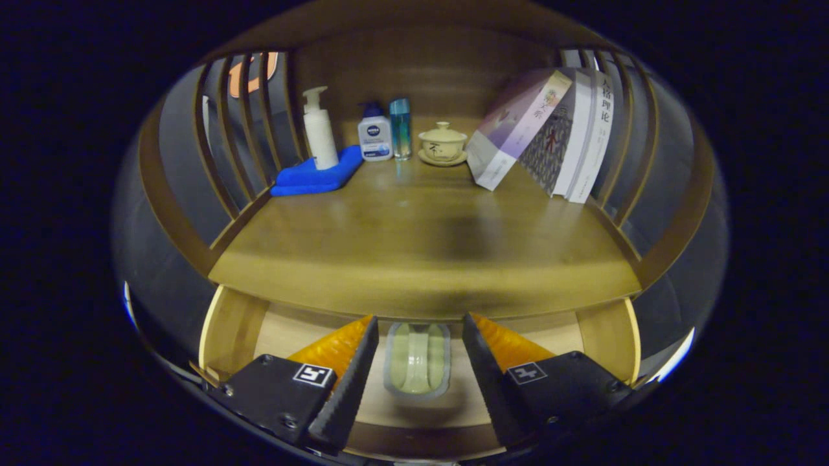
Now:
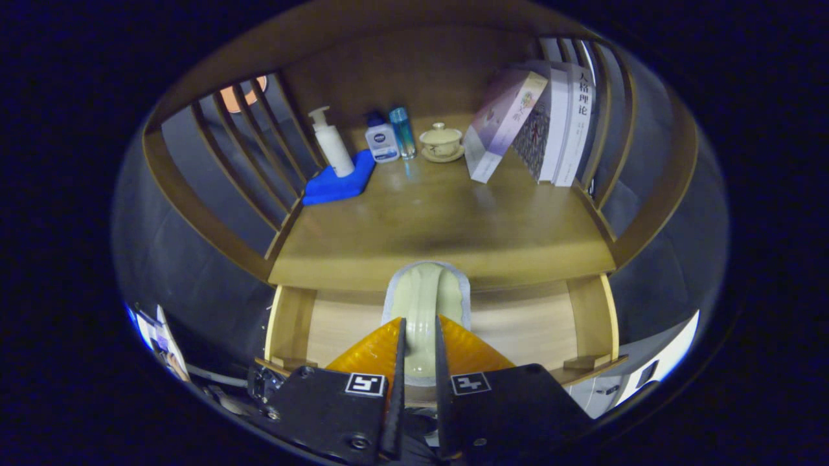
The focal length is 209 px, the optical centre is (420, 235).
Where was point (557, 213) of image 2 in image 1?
[570, 231]
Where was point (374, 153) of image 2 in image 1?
[364, 148]
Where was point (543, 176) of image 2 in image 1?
[557, 188]
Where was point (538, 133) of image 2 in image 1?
[555, 139]
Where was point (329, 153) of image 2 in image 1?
[314, 139]
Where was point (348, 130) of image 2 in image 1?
[341, 121]
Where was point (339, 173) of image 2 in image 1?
[320, 165]
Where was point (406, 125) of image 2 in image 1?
[405, 121]
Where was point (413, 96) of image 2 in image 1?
[419, 92]
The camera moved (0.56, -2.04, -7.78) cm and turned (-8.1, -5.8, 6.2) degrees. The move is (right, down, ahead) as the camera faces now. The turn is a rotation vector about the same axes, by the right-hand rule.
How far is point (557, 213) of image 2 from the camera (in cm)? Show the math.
Match in image 1: (570, 231)
Lens distortion: too large to triangulate
Depth ≈ 26.4 cm
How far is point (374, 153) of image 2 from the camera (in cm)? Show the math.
Match in image 1: (364, 148)
Lens distortion: too large to triangulate
Depth ≈ 40.3 cm
